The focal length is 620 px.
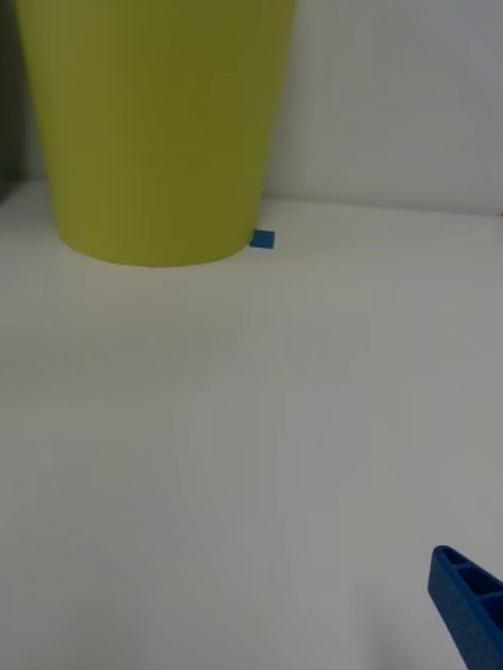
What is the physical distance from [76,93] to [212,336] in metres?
0.17

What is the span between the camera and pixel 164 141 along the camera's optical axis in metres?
0.40

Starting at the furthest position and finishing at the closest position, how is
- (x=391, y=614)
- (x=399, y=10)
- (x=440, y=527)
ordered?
1. (x=399, y=10)
2. (x=440, y=527)
3. (x=391, y=614)

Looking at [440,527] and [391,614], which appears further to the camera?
[440,527]

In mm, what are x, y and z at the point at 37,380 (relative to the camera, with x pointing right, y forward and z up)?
(-110, 310, -23)

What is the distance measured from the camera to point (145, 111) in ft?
1.26

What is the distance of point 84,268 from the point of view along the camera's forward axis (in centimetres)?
43.2

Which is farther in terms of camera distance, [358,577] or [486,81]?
[486,81]

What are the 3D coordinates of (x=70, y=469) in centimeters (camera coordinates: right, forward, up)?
(-7.7, 25.5, -5.7)

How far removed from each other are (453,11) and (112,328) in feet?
1.27

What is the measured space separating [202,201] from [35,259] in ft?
0.42

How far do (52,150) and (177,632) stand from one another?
0.34 m

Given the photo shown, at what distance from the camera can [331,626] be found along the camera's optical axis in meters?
0.20

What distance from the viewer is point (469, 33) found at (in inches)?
21.14

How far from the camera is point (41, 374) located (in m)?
0.32

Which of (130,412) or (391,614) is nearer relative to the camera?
(391,614)

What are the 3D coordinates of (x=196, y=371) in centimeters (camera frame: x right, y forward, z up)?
(-3.0, 33.1, -2.0)

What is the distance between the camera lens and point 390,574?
0.22 m

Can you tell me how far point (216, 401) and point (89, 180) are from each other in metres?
0.20

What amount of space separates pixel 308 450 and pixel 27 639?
0.474ft

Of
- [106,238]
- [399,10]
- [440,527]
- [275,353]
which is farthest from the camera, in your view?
[399,10]

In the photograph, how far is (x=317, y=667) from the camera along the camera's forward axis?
18.8 cm

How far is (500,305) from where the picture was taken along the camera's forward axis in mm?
439
